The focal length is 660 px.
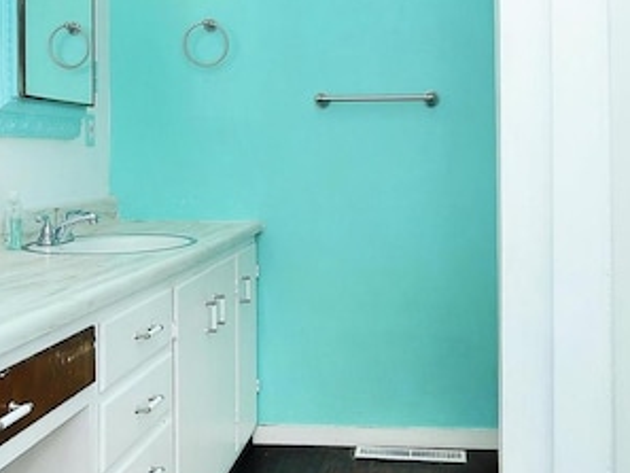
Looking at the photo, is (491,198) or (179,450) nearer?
(179,450)

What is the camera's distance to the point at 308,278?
2417 mm

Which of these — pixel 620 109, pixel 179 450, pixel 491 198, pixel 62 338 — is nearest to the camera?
pixel 620 109

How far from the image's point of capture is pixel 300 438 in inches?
97.7

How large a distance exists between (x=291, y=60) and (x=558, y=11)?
1550mm

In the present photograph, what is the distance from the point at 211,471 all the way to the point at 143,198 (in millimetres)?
1009

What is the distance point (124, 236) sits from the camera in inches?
82.1

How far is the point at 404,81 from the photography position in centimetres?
226

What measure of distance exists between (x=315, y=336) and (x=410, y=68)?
1012 mm

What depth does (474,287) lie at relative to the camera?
2305mm

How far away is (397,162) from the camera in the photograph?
2308 mm

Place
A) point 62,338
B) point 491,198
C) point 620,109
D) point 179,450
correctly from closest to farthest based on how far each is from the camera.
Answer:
point 620,109 → point 62,338 → point 179,450 → point 491,198

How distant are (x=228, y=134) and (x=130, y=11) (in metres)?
0.58

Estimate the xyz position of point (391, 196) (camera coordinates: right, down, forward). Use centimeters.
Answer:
(27, -15, 233)

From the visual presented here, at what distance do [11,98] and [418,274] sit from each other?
1381 millimetres

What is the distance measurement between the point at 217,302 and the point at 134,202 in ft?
2.37

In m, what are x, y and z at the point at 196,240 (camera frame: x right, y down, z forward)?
(-0.33, 0.01, 1.93)

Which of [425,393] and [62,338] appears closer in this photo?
[62,338]

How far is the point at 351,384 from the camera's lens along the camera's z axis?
96.0 inches

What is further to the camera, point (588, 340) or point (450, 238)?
point (450, 238)

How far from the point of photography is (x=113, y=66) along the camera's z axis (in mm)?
2438

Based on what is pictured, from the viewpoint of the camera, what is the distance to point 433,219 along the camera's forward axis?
2.31 metres

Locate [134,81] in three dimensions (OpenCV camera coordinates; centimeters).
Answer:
(-65, -57, 243)
